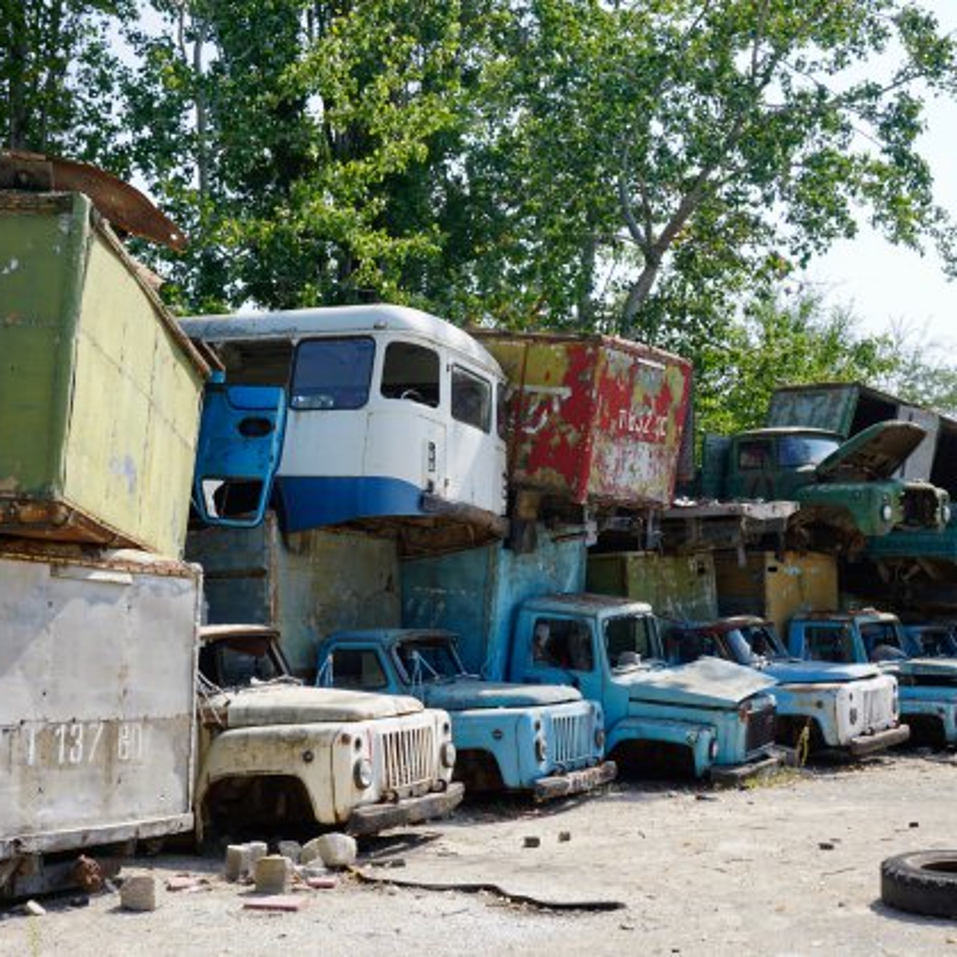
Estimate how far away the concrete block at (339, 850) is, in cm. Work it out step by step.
Edges: (317, 850), (357, 850)
True size: about 24.5 cm
Size in pixels = 357 - 317 = 40 px
Focal length: about 1400 px
Depth = focal length * true size / size in pixels = 1400 * 24.5 / 40 = 857.5 cm
